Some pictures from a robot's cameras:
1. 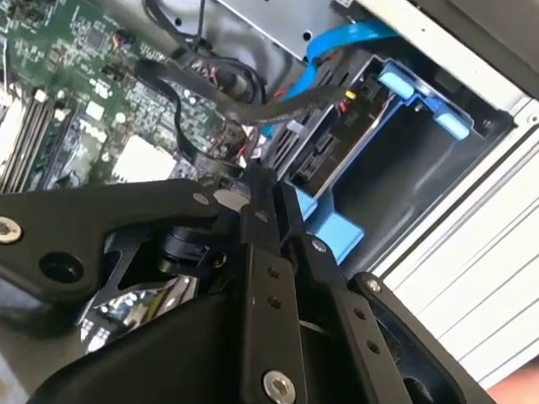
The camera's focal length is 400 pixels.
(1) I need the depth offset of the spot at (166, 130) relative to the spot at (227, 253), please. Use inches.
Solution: approx. 9 inches
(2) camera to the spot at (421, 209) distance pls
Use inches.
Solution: approx. 8 inches
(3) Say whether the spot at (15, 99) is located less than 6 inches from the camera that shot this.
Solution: no
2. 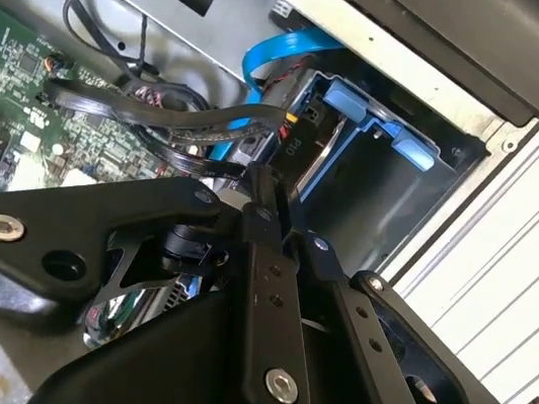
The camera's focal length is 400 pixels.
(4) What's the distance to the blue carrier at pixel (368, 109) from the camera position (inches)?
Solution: approx. 6 inches
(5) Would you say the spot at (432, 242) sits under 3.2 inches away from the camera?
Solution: no
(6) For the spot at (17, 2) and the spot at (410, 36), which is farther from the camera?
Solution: the spot at (17, 2)
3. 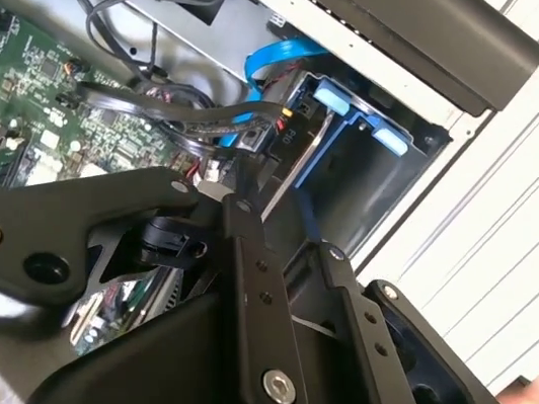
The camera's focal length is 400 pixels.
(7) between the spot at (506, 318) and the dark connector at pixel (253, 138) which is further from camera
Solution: the spot at (506, 318)
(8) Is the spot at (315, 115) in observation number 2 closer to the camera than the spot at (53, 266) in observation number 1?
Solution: no
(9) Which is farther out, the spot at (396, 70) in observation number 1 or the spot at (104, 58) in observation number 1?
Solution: the spot at (104, 58) in observation number 1
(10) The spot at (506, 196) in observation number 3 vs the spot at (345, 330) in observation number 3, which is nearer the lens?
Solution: the spot at (345, 330) in observation number 3
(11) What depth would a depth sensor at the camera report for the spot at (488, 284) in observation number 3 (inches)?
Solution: approx. 15 inches
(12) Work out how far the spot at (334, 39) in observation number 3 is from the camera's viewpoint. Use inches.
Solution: approx. 6 inches
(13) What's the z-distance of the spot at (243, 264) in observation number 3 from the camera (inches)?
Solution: approx. 4 inches
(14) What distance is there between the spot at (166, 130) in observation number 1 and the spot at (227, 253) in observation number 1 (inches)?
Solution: approx. 10 inches
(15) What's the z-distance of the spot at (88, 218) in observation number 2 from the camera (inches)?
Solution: approx. 3 inches
